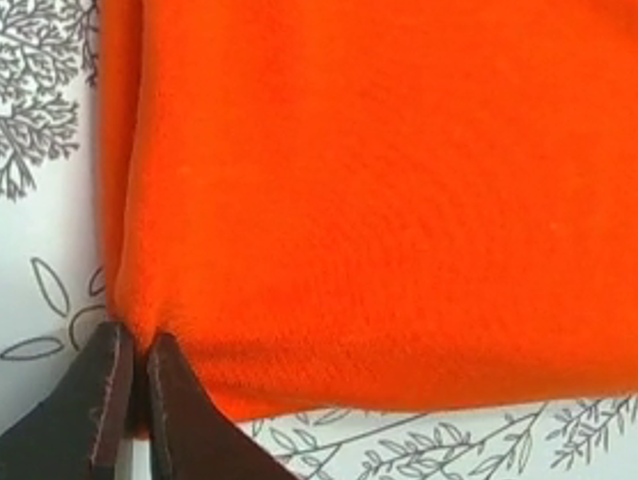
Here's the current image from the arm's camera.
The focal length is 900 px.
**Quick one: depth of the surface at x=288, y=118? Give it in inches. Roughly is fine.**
6 in

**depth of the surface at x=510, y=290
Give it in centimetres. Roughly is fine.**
18 cm

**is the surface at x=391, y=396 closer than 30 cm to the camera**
yes

